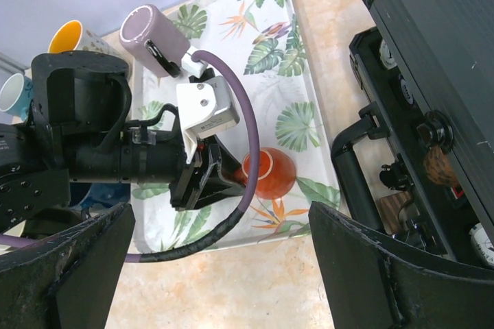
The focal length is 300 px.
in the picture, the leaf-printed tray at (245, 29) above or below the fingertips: above
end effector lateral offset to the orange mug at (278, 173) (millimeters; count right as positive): 62
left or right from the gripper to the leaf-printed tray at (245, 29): right
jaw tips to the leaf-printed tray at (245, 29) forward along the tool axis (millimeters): 402
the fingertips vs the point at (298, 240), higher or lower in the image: higher
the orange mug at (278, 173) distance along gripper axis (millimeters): 139
